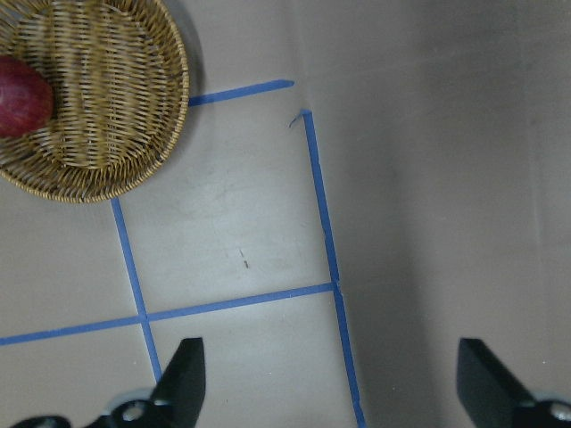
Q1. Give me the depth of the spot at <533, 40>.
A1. 17.4 in from the camera.

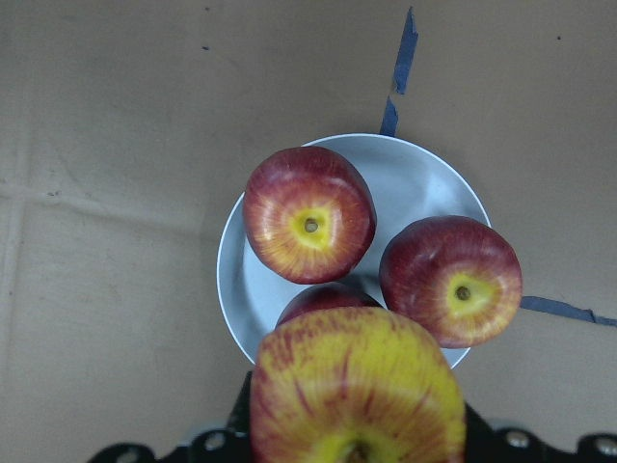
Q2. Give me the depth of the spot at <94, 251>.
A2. 12.2 in from the camera.

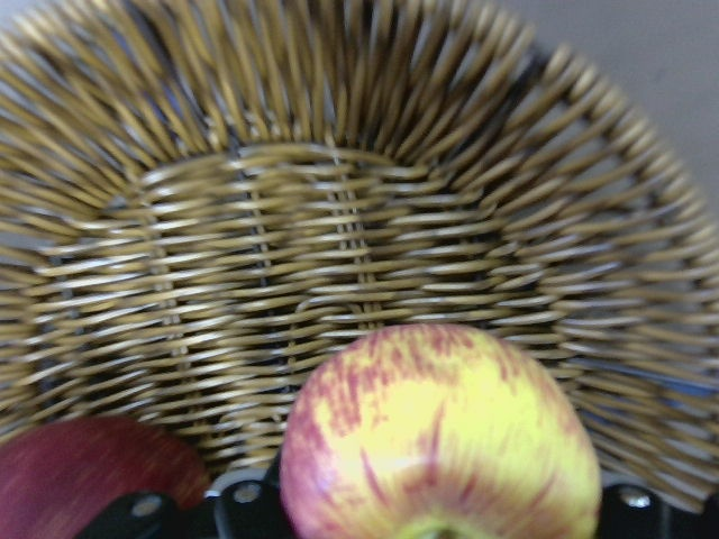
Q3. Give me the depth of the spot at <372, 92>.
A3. 5.3 in from the camera.

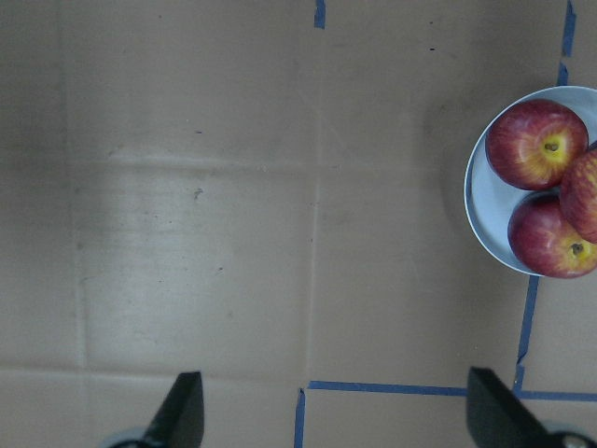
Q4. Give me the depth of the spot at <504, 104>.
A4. 16.5 in from the camera.

